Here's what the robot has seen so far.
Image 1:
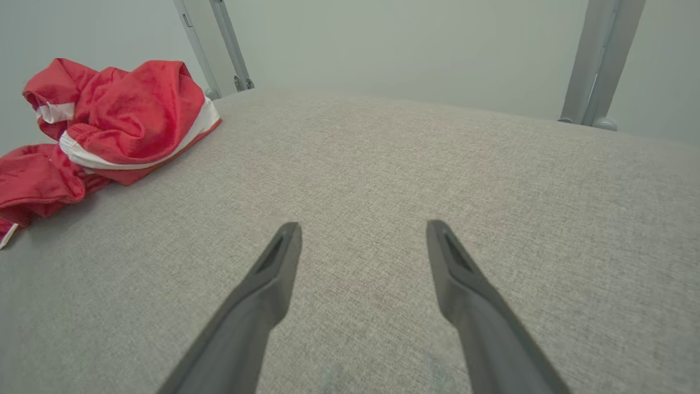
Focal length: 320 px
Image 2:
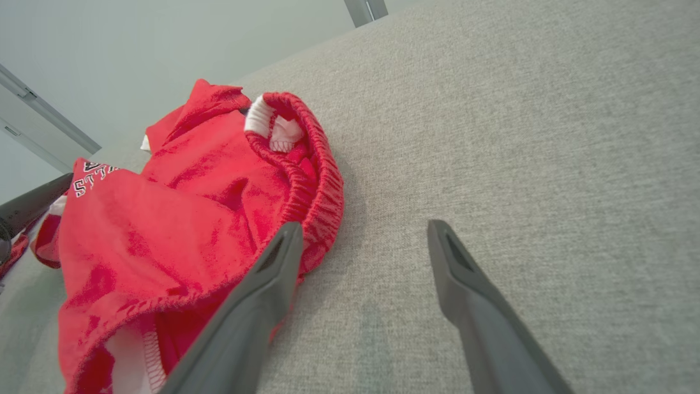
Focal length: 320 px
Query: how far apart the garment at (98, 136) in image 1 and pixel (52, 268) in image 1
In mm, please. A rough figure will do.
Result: 127
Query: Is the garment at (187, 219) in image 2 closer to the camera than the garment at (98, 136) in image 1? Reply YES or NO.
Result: YES
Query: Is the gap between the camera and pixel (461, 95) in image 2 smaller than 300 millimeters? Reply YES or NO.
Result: YES
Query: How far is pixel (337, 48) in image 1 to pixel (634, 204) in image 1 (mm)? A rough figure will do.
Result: 744
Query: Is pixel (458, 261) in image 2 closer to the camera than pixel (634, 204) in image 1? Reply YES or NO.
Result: YES
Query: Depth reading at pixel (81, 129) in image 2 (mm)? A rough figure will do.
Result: 1009
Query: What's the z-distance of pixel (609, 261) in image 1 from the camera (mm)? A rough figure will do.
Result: 167
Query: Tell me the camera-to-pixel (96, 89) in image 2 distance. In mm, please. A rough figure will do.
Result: 874
